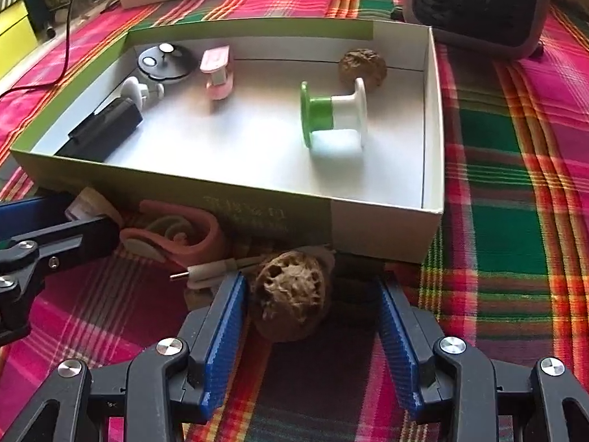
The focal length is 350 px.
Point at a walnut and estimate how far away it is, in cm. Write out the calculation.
Pixel: (364, 64)
Opposite edges: (338, 69), (387, 69)
Span in pixels = 387 - 338 = 49 px
Physical span: about 2.8 cm
Distance = focal length * physical span / span in pixels = 350 * 2.8 / 49 = 20.0 cm
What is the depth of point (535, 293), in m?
0.117
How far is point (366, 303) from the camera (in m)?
0.125
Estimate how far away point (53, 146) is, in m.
0.190
